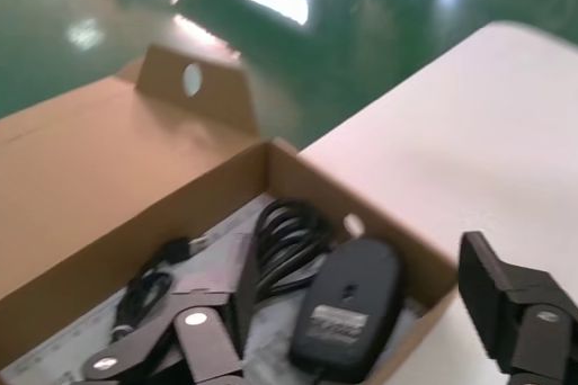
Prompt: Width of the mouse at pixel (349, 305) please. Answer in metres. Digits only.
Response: 0.058

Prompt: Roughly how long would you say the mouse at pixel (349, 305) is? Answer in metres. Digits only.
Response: 0.099

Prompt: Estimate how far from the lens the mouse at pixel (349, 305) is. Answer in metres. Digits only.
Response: 0.302

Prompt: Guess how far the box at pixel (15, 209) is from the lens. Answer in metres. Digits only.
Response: 0.315

